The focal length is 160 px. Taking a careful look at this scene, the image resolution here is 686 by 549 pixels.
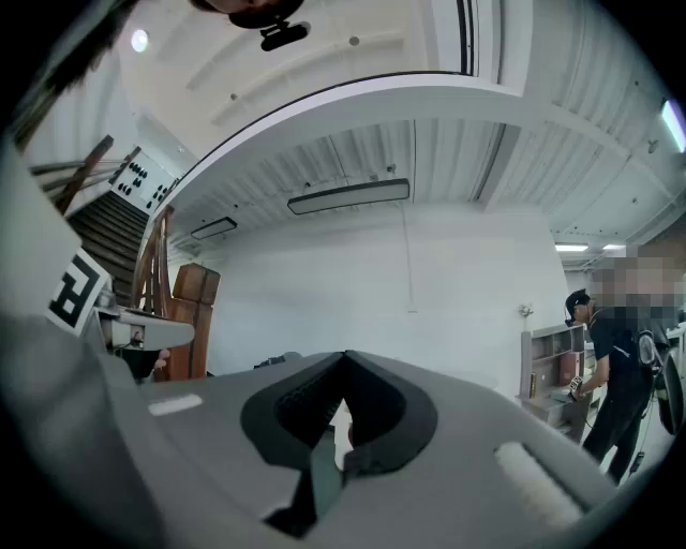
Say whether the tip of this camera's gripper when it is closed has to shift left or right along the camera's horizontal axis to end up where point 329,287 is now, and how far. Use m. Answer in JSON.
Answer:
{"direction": "left", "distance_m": 0.190}

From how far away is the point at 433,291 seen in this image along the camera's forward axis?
55.99 inches

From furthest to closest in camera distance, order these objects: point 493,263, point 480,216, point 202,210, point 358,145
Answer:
point 202,210
point 480,216
point 493,263
point 358,145

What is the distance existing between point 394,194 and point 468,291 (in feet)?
3.693

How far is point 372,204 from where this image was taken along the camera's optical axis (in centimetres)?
188.1

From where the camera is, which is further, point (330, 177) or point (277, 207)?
point (277, 207)

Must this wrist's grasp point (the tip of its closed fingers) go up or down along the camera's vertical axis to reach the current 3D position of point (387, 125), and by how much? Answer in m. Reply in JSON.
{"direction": "up", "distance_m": 1.199}

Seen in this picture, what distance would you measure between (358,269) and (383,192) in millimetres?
799

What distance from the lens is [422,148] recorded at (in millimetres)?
1126

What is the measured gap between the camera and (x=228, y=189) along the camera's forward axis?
63.18 inches

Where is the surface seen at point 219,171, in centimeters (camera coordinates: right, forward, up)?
(-119.8, 111.9, 94.6)

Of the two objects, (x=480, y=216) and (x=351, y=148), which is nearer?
(x=351, y=148)

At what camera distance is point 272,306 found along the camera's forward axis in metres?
1.834

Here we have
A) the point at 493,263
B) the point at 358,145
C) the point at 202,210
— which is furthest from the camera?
the point at 202,210

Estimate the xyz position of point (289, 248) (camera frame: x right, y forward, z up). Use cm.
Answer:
(-76.9, 205.5, 32.3)

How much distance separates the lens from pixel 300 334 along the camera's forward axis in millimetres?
1631

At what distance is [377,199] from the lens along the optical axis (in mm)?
1343

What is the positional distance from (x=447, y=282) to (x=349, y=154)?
4.905 ft

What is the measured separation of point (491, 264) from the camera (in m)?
1.324

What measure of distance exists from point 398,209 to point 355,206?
524 mm

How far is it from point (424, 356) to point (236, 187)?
271.3 cm

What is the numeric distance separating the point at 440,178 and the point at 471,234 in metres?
0.680

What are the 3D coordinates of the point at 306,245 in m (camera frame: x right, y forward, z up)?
(-0.534, 2.000, 0.351)

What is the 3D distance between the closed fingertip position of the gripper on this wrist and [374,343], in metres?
1.459

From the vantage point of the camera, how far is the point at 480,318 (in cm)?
121.1

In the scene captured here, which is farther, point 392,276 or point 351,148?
point 392,276

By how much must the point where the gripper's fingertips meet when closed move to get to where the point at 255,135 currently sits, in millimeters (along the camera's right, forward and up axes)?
(-666, 766, 1053)
